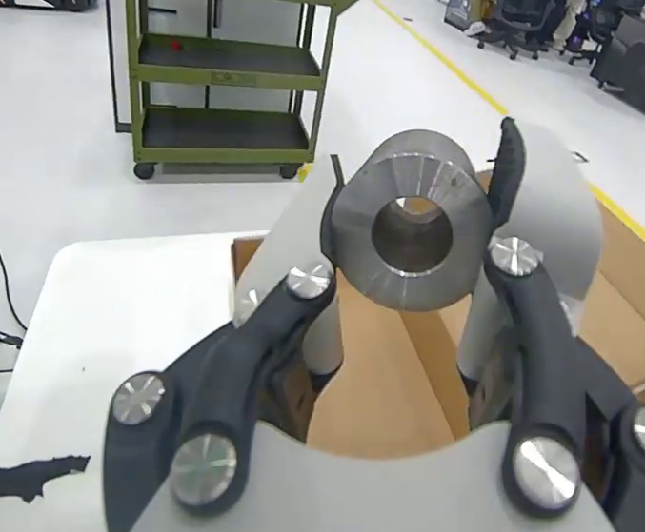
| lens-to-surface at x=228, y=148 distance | 65.4 inches |
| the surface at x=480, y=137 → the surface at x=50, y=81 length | 81.6 inches |
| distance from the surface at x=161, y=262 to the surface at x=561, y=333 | 24.8 inches |
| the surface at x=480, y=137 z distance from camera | 86.3 inches |
